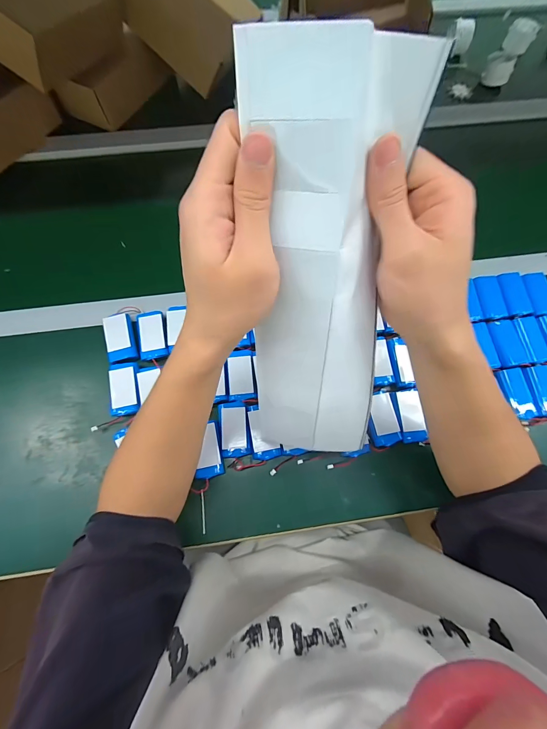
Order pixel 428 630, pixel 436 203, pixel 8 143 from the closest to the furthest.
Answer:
1. pixel 436 203
2. pixel 428 630
3. pixel 8 143

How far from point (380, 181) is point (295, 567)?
0.447 m

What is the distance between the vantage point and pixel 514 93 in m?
0.772

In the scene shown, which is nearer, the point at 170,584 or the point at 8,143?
the point at 170,584

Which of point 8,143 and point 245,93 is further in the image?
point 8,143

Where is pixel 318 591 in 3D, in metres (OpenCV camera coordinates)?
(0.043, 0.217, 0.303)

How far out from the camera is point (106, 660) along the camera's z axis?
206mm

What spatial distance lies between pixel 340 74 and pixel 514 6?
3.233ft

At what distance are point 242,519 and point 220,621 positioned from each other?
0.102 meters

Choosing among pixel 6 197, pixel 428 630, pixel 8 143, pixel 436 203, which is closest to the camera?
pixel 436 203

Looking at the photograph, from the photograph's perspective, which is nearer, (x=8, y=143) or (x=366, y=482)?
(x=366, y=482)

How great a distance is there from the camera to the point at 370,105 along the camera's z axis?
6.19 inches

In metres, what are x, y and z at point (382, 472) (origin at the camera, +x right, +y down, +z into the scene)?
(0.138, 0.137, 0.400)

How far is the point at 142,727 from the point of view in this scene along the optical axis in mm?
174

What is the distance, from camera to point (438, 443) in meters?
0.317

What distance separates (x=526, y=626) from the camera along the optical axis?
0.223 metres

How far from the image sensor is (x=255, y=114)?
15.4 cm

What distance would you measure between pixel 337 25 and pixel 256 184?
0.070 meters

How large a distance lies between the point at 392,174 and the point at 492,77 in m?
0.739

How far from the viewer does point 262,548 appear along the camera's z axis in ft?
1.569

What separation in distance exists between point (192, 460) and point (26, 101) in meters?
0.649

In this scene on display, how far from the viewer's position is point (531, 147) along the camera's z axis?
118.2 centimetres

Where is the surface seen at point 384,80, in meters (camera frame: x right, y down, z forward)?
(0.053, -0.136, 0.151)
